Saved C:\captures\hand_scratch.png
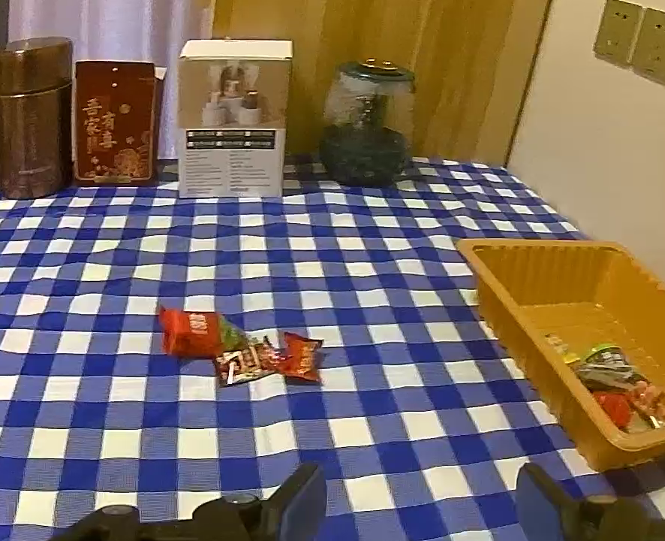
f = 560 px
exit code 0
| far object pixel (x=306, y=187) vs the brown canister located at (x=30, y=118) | pixel (x=306, y=187) |
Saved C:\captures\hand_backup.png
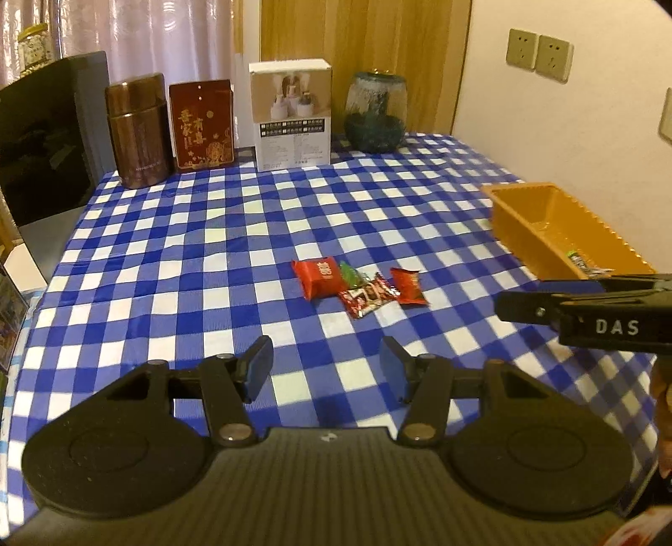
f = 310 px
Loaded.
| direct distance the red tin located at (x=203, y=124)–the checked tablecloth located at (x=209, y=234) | 22.9 cm |
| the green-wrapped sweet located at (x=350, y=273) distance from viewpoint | 31.3 cm |
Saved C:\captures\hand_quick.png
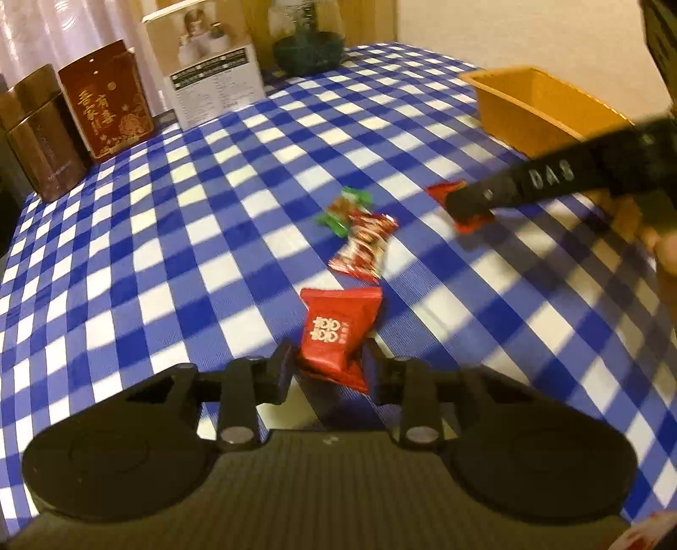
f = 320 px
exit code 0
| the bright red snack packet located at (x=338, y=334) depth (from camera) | 14.8 cm |
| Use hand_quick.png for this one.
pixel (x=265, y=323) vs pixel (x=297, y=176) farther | pixel (x=297, y=176) |
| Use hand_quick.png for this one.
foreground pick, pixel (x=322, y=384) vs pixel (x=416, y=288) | pixel (x=322, y=384) |
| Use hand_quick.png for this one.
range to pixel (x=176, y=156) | 34.5 cm |
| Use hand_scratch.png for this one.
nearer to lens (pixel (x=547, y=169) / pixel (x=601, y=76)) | pixel (x=601, y=76) |
